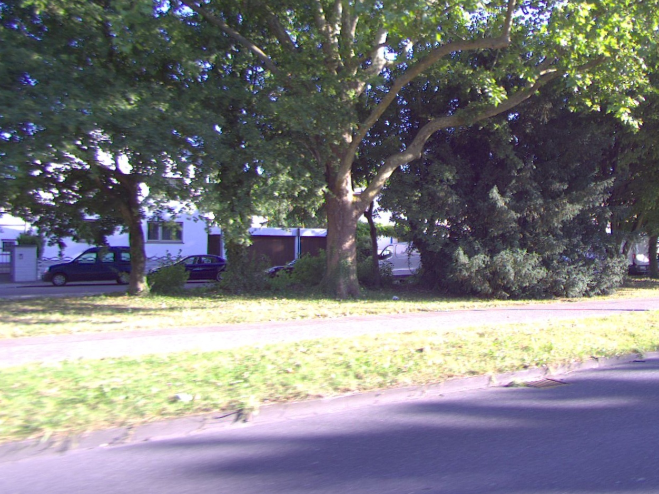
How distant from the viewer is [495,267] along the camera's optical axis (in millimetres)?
14842

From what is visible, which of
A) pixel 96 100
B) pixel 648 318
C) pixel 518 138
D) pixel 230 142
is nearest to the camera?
pixel 648 318

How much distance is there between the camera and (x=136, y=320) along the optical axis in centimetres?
1104

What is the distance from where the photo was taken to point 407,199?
53.6 feet

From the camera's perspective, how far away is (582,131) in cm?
1659

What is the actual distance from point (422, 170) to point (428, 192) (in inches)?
39.8

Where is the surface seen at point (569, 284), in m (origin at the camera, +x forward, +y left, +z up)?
(15.69, -7.64, -1.14)

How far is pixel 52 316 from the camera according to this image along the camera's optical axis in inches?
460

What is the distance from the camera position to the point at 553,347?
737 centimetres

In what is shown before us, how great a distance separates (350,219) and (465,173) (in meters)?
4.48

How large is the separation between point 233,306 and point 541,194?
37.0ft

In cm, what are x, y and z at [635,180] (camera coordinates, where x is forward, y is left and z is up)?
(1988, -1256, 261)

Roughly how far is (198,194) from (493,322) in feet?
23.0

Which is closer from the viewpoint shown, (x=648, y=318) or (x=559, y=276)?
(x=648, y=318)

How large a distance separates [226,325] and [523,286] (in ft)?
32.5

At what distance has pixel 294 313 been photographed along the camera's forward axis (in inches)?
472

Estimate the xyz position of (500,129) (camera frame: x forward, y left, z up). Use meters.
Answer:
(16.75, -5.73, 3.79)

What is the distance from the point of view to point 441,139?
18.9m

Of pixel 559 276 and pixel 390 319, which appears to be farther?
pixel 559 276

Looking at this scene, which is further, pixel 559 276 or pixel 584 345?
pixel 559 276

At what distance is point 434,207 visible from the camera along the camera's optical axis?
651 inches

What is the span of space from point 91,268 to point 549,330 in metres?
22.0

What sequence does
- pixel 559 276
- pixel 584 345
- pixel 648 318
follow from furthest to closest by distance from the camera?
pixel 559 276 → pixel 648 318 → pixel 584 345
